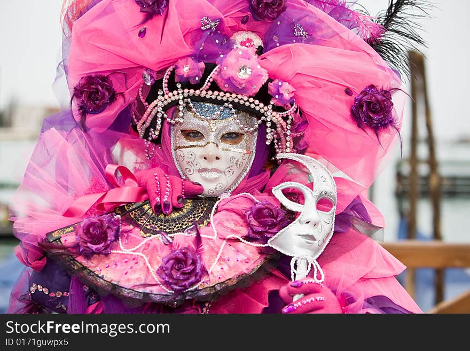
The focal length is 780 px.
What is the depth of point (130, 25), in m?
1.565
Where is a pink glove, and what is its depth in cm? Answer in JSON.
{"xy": [166, 189], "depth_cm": 160.5}
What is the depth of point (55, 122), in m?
1.713
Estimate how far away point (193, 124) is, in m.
1.617
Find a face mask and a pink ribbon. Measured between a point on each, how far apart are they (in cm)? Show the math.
Face mask: at (309, 217), depth ≈ 148.8 cm
Pink ribbon: at (109, 195), depth ≈ 159.0 cm
Gap across the image ≈ 40.0 cm
Depth gap = 159.0 − 148.8 = 10.2 cm
Total distance = √(gap across the image² + depth gap²) = √(40.0² + 10.2²) = 41.3 cm
